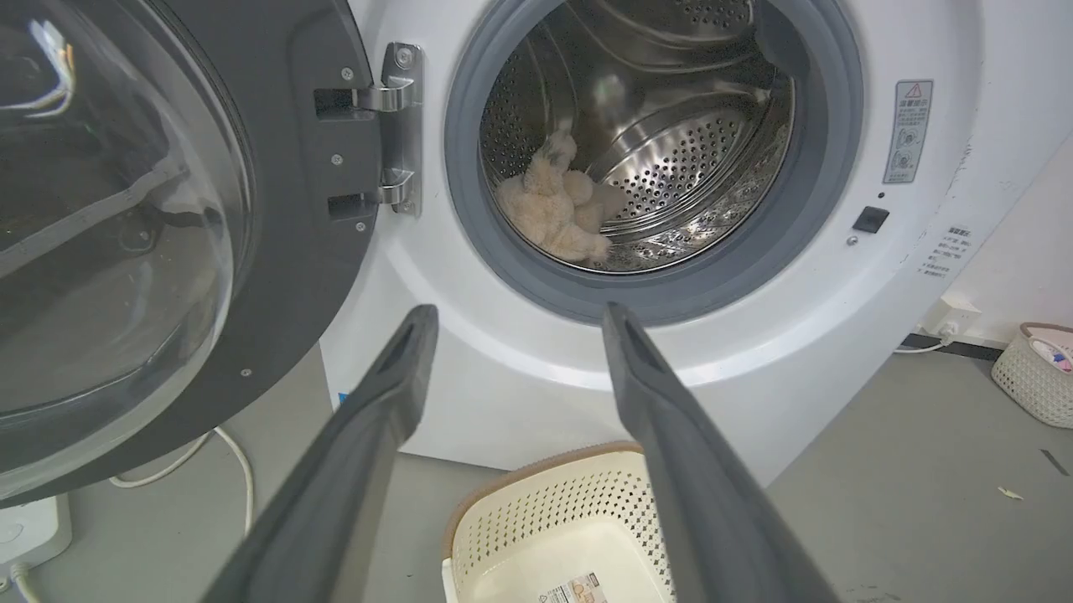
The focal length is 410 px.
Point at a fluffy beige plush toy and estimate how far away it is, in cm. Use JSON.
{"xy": [541, 198], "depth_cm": 49.7}
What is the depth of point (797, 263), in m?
0.38
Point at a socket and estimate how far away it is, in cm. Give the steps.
Pixel: (951, 311)
Edges: (935, 336), (965, 300)
Apparent span = √((965 - 935)² + (336 - 300)²) = 47 px
Physical span ≈ 11.2 cm
Distance = focal length · physical span / apparent span = 410 · 11.2 / 47 = 97.7 cm
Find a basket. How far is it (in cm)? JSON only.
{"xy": [553, 538], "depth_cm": 54.5}
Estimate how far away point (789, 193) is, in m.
0.37
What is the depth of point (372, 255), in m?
0.40
